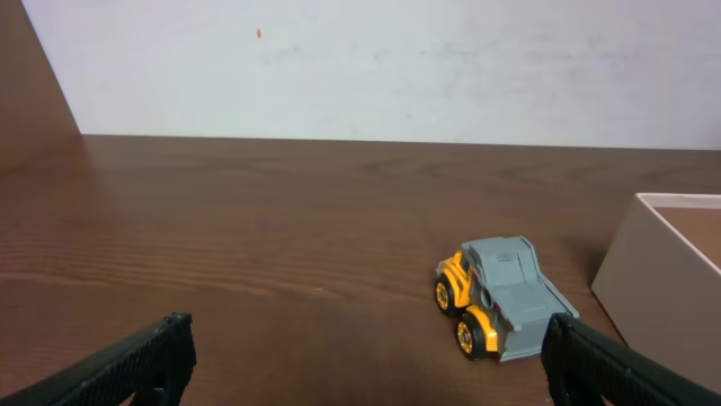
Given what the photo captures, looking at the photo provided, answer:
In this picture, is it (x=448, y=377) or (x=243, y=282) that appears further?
(x=243, y=282)

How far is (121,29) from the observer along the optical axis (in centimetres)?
56.1

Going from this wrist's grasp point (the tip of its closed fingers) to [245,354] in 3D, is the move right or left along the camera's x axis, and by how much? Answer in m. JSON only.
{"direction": "left", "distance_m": 0.090}

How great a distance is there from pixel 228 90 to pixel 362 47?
23.2 centimetres

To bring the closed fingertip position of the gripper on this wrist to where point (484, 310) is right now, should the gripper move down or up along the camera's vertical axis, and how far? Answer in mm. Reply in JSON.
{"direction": "down", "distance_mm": 42}

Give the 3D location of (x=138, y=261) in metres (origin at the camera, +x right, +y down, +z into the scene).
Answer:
(-0.230, 0.059, 0.370)

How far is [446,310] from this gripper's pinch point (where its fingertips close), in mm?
226

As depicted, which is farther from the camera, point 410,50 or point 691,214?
point 410,50

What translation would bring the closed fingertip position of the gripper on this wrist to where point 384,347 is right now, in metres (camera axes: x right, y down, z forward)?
(0.017, 0.078, 0.188)

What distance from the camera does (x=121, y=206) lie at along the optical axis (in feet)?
1.500

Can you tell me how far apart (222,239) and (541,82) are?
1.622ft

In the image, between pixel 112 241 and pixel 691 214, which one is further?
pixel 112 241

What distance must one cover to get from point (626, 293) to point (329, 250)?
0.860 ft

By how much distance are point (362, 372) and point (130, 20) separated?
609 mm

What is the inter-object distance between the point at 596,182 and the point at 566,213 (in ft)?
0.349

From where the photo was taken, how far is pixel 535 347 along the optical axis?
0.814ft

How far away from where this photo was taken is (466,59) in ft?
1.757

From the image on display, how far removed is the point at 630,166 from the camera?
53.3cm

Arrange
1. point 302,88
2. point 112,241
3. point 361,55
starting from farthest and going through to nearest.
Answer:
point 302,88 > point 361,55 > point 112,241

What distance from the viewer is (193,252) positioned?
382mm

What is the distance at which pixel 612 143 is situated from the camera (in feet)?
1.910

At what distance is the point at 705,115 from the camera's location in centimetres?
54.7

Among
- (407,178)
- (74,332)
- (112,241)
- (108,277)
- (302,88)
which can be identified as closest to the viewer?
(74,332)

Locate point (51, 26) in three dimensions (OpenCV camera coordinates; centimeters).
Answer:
(-48.9, -27.7, 56.8)

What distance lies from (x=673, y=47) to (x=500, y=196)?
328 mm

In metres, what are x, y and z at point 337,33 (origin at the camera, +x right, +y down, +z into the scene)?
(-0.039, -0.251, 0.537)

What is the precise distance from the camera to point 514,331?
0.229 m
